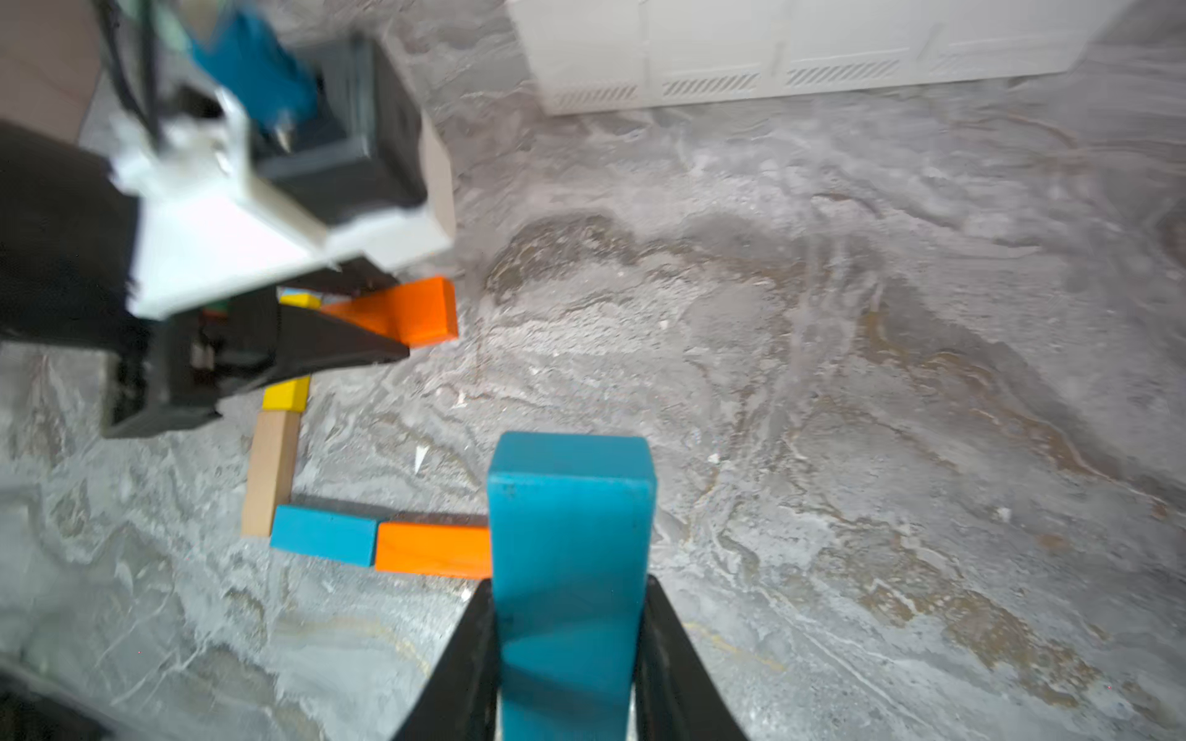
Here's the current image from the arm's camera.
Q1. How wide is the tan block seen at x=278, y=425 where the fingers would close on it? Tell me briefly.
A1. Just about 3.6 centimetres.

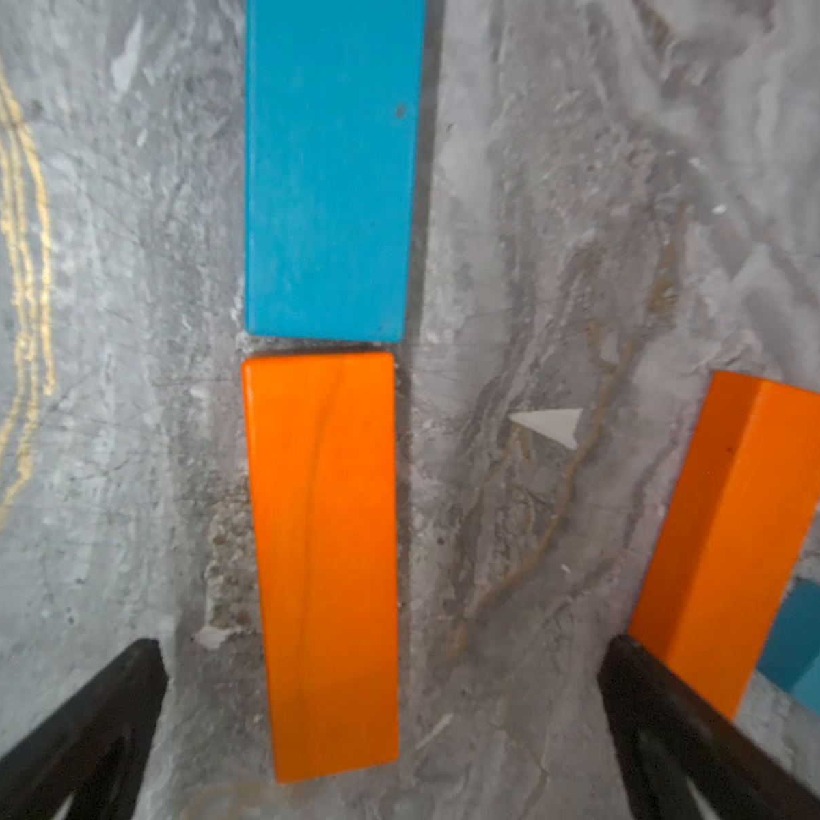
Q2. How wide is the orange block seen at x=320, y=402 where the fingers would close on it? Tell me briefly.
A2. Just about 2.8 centimetres.

